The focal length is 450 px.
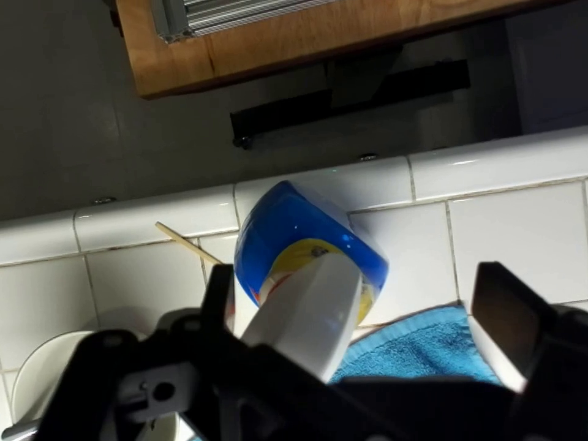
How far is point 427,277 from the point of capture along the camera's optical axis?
1.324 feet

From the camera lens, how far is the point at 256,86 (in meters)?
1.321

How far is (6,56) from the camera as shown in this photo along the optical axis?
1409mm

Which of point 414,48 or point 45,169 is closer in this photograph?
point 414,48

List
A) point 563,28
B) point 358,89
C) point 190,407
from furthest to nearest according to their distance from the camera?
point 563,28 > point 358,89 > point 190,407

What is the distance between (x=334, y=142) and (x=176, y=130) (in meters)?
0.487

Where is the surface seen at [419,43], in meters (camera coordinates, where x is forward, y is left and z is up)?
(1.223, -0.334, 0.474)

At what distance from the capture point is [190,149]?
1.364 m

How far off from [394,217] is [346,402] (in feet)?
1.091

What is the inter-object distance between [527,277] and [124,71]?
1.323 meters

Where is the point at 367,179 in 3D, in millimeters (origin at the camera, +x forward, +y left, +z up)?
(399, -64, 36)

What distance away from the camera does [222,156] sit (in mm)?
1352

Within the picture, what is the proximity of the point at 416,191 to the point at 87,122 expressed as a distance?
1.291 metres

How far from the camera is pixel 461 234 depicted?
397mm

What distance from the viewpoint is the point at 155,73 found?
552mm

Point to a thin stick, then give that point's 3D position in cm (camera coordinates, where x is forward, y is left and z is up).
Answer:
[182,242], at (41.3, 10.4, -2.0)

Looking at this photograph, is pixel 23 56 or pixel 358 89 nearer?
pixel 358 89

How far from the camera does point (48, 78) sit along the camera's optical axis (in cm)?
140.2
